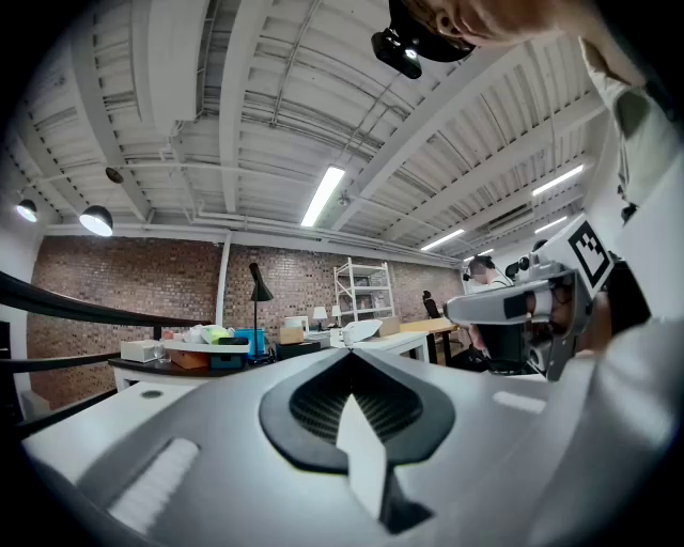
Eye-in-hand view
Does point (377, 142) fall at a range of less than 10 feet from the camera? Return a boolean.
True
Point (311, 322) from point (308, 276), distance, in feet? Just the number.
3.0
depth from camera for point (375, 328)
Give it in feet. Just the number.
3.5
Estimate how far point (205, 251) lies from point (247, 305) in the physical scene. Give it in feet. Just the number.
4.1
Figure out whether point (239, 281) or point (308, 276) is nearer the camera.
point (239, 281)
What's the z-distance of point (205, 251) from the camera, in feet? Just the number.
7.7
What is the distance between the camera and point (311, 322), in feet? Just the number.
9.6
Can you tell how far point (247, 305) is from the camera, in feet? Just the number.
8.1
